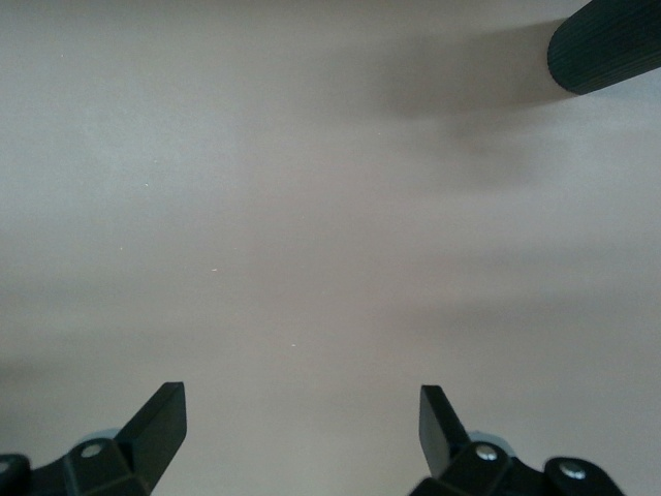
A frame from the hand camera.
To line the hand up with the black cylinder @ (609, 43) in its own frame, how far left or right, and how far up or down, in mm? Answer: It's 280 mm to the right and 231 mm up in the gripper's frame.
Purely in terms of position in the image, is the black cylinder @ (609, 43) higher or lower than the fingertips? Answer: The black cylinder @ (609, 43) is higher in the image.
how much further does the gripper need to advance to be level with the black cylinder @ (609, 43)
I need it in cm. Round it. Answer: 24 cm from the fingertips.
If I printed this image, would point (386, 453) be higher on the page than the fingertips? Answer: No.
